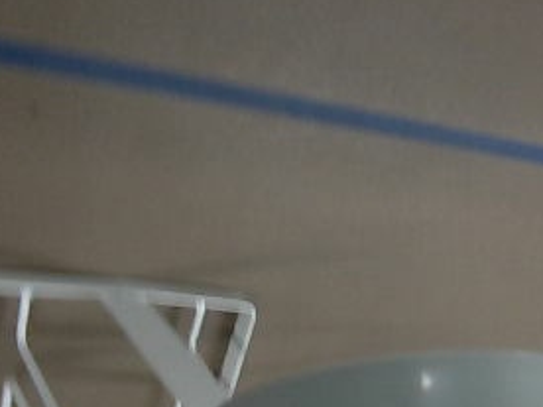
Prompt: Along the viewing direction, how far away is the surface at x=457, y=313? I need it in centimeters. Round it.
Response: 51

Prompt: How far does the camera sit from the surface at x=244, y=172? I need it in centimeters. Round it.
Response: 42

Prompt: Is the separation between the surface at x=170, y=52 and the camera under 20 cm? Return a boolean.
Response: false

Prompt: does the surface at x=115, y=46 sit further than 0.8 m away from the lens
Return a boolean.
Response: false

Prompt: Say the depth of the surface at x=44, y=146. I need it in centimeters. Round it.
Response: 38

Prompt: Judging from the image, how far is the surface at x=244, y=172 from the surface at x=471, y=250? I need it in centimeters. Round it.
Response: 15

